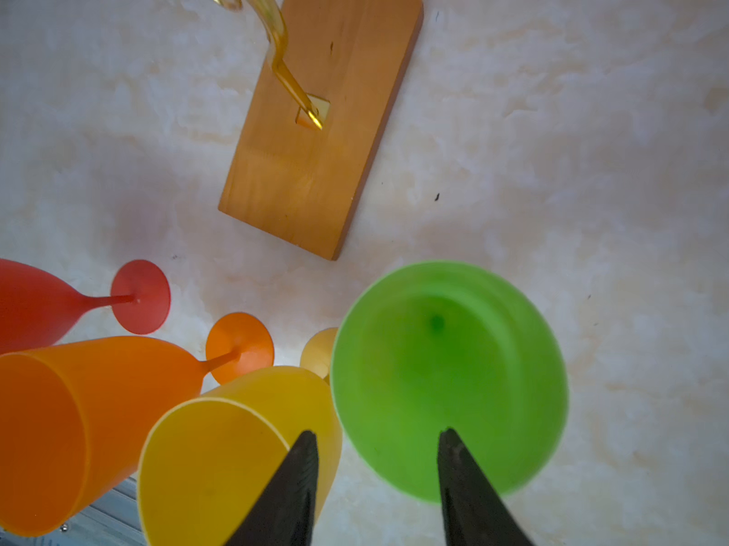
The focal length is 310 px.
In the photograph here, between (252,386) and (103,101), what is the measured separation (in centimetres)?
37.5

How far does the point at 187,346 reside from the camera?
325 millimetres

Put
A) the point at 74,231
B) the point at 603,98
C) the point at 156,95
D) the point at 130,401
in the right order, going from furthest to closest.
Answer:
the point at 74,231 → the point at 156,95 → the point at 603,98 → the point at 130,401

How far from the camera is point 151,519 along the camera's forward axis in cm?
13.9

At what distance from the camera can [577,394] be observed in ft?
0.808

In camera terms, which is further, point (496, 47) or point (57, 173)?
point (57, 173)

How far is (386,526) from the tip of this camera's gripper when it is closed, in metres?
0.256

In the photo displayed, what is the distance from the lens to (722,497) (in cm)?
22.6

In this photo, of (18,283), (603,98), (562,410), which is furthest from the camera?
(603,98)

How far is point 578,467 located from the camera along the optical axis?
0.247 metres

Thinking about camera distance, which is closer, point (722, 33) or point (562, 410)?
point (562, 410)

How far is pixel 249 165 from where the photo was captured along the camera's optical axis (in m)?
0.281

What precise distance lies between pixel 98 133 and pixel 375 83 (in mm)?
310

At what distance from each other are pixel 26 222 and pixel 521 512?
593 mm

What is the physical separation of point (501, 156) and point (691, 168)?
0.139 metres

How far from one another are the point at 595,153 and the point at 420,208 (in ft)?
0.473

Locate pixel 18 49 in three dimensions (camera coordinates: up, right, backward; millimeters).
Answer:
(239, -393, -364)

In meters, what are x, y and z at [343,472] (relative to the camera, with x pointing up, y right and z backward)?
(-0.178, -0.020, -0.291)

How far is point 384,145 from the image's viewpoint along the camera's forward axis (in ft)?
0.905

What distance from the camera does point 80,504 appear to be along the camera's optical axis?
0.147 meters

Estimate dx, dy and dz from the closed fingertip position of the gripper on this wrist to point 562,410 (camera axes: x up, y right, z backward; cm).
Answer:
(0.7, 6.5, -0.7)

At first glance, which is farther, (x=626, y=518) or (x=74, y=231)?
(x=74, y=231)

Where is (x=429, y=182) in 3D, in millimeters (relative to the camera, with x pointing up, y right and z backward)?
(75, 58, -268)

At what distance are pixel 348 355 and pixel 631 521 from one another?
0.980 ft

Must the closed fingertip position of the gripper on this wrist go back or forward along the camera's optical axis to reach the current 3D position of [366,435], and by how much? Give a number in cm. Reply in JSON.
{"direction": "forward", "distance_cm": 2.5}

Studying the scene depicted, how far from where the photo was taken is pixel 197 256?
320 mm

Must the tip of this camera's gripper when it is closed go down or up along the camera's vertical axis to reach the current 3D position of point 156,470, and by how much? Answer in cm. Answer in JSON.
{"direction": "down", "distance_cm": 3.3}
